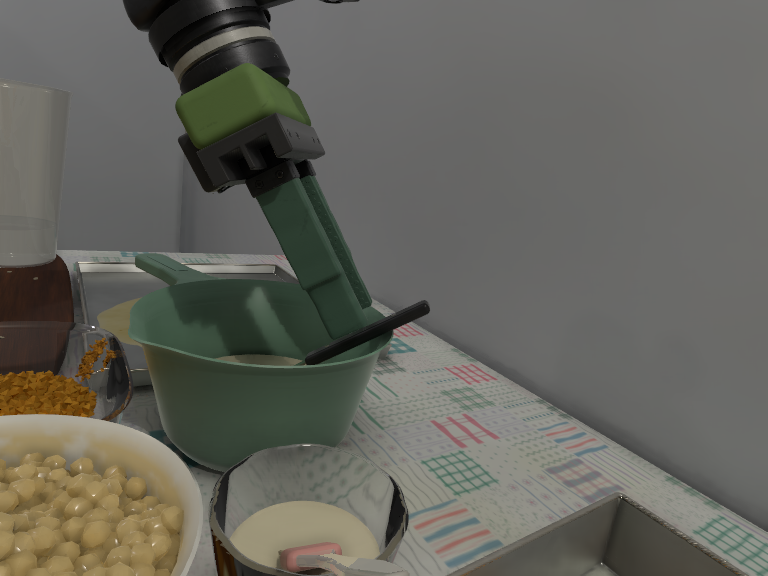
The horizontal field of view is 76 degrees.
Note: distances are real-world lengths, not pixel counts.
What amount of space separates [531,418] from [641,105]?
0.912ft

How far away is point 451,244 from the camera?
1.977 ft

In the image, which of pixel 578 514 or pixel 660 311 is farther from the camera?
pixel 660 311

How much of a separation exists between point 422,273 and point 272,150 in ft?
1.311

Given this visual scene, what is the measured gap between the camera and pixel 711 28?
1.188 ft

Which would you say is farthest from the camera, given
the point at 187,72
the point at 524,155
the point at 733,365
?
the point at 524,155

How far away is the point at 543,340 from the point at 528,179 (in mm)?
164

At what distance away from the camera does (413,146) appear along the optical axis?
663mm

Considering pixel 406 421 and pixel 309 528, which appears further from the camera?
pixel 406 421

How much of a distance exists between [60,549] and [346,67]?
792mm

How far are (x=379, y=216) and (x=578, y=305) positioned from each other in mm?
357

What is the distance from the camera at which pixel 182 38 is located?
0.261 metres

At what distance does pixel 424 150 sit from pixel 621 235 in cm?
30.0

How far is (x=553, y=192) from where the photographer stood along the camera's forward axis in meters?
0.478

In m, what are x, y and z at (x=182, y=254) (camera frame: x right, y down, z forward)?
(-0.329, -0.055, 0.804)

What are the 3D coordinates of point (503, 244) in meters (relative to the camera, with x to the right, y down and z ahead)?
(0.129, -0.047, 0.533)

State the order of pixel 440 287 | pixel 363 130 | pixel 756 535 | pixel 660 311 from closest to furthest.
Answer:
pixel 756 535, pixel 660 311, pixel 440 287, pixel 363 130

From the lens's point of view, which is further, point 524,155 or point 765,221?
point 524,155

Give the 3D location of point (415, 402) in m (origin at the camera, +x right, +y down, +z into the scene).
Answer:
(0.027, 0.099, 0.425)

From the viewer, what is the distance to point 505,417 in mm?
423

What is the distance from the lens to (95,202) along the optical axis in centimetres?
172.0

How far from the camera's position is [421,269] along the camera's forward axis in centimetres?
65.3

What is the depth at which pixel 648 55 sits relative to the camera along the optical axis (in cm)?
40.0
